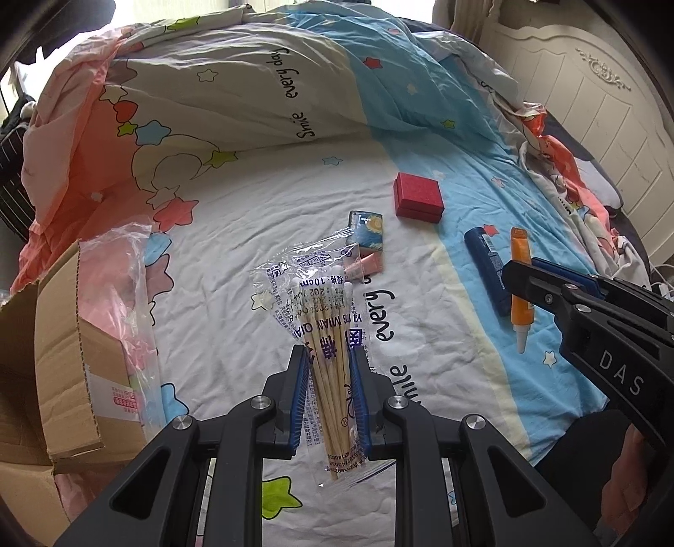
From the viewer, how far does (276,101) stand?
35.1cm

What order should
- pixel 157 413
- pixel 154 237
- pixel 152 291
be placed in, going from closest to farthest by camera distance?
1. pixel 157 413
2. pixel 152 291
3. pixel 154 237

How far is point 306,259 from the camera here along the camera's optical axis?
0.129 metres

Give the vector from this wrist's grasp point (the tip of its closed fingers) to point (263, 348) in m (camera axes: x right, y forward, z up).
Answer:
(-0.068, 0.138, -0.030)

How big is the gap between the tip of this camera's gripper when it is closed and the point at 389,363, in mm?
157

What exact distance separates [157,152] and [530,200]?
75.5 cm

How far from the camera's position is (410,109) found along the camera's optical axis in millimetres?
418

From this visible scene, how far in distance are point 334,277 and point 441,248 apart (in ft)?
0.911

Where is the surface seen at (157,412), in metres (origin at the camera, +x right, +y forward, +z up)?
(-0.185, 0.215, -0.137)

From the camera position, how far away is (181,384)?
0.798 ft

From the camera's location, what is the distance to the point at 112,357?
21.5cm

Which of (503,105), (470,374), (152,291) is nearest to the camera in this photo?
(470,374)

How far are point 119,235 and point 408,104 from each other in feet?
1.831

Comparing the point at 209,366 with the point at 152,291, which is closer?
the point at 209,366

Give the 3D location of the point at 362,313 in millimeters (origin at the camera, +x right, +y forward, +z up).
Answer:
(40, 291, -29)

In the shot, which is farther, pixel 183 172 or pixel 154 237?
pixel 183 172

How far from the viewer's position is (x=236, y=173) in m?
0.403

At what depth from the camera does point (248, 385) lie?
249mm

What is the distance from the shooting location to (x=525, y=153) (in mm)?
432

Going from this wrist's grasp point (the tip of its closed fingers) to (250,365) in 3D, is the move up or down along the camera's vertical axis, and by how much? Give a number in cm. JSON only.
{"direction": "down", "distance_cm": 4.8}

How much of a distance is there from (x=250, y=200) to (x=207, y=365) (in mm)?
250

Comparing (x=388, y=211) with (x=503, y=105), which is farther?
(x=503, y=105)

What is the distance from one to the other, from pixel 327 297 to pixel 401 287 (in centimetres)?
21.5

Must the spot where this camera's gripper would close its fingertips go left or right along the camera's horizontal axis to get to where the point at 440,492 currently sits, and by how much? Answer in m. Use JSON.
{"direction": "right", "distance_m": 0.027}

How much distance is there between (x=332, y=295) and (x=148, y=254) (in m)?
0.343

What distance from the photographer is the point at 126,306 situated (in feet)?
0.894

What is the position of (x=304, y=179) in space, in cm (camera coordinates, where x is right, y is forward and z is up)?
(-3.7, 39.6, 17.7)
